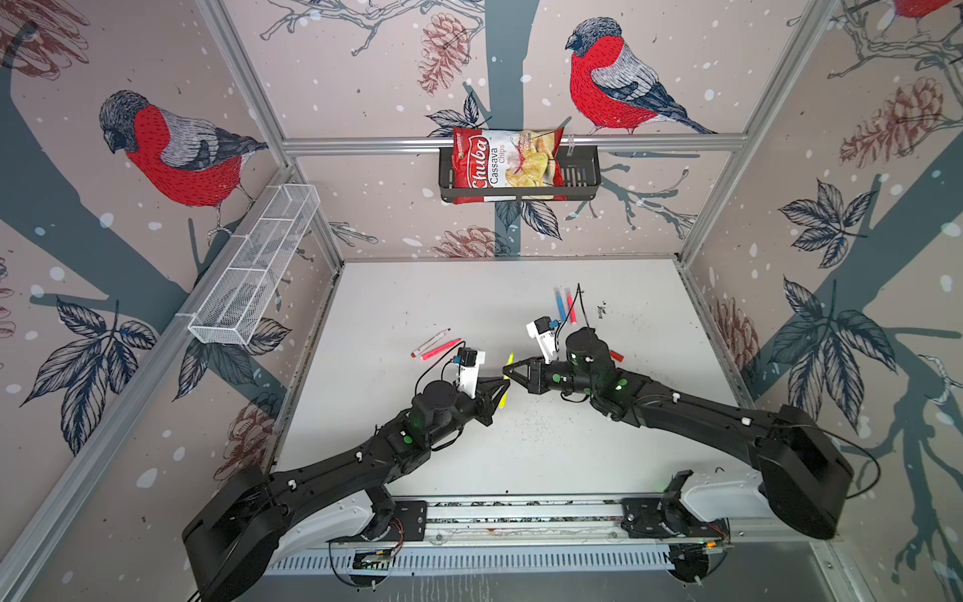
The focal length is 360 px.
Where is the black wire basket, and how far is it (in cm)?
(581, 166), 96.1 cm
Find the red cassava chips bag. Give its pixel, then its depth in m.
(484, 157), 0.891 m
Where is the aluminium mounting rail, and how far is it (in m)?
(454, 522), 0.757 m
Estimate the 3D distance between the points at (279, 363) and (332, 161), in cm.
56.8
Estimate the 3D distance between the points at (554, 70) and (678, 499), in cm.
92.5
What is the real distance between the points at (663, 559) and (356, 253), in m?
1.167
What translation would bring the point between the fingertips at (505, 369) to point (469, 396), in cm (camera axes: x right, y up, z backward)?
-7.2, -3.5, 7.9
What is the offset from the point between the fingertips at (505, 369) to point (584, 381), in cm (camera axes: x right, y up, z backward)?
13.5, 0.9, 13.4
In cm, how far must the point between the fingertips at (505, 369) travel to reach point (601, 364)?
23.0
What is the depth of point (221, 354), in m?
0.763
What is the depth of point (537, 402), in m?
0.911
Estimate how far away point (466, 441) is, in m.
0.860
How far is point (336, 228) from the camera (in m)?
1.180
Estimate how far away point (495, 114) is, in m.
0.928
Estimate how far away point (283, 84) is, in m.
0.849
